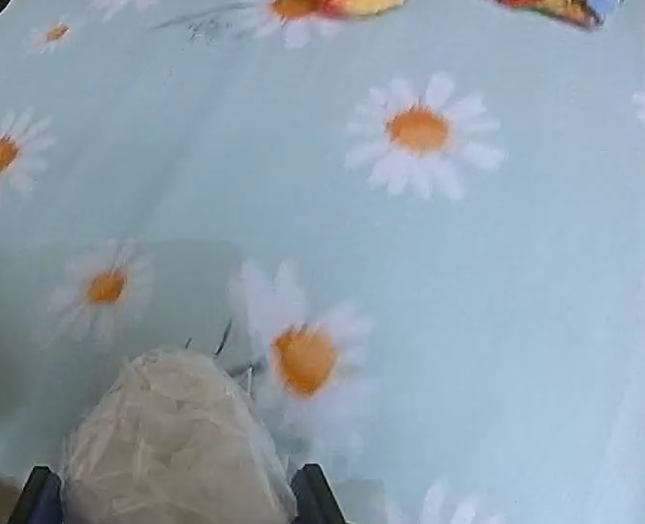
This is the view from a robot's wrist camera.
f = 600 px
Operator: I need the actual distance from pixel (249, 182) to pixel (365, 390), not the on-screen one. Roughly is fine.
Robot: 89 millimetres.
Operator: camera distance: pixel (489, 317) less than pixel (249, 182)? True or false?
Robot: True.
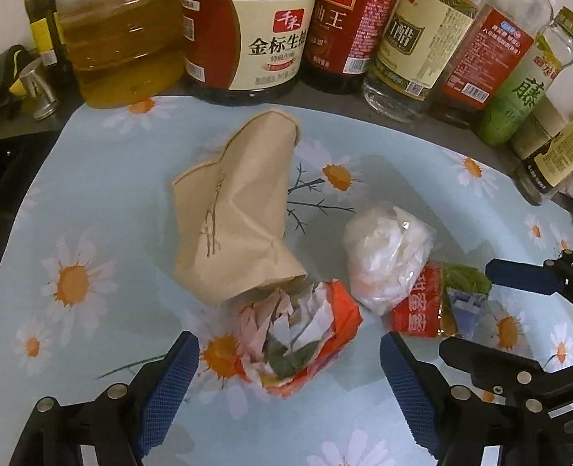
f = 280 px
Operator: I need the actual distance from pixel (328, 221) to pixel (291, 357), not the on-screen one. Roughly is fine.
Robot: 96 millimetres.
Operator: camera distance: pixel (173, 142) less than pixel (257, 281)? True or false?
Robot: False.
